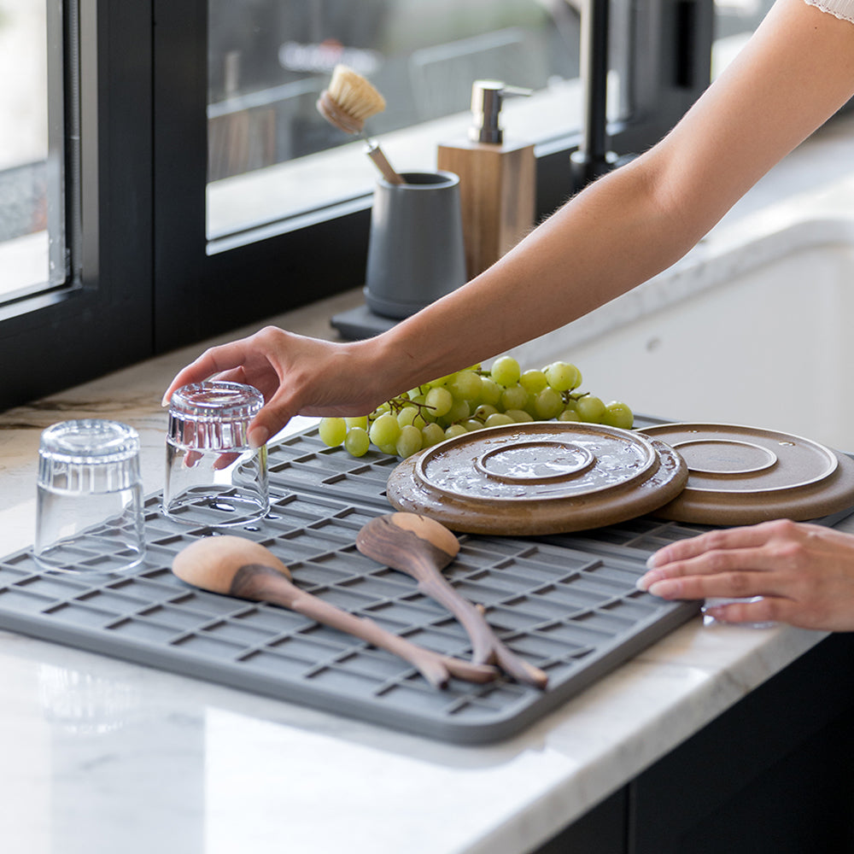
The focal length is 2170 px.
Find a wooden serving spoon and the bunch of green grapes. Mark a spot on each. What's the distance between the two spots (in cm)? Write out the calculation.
Wooden serving spoon: pixel (279, 589), depth ~ 138.7 cm
Bunch of green grapes: pixel (473, 407), depth ~ 171.3 cm
Difference across the image ~ 17.7 cm
Depth difference = 171.3 - 138.7 = 32.6 cm
Total distance = sqrt(difference across the image**2 + depth difference**2) = sqrt(17.7**2 + 32.6**2) = 37.1 cm
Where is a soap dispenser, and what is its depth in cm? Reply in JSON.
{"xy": [492, 179], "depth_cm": 212.7}
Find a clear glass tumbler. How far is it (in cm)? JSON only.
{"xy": [90, 497], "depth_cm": 145.5}
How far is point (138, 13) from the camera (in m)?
1.90
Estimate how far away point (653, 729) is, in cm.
129.3
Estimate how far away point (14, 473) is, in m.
1.69
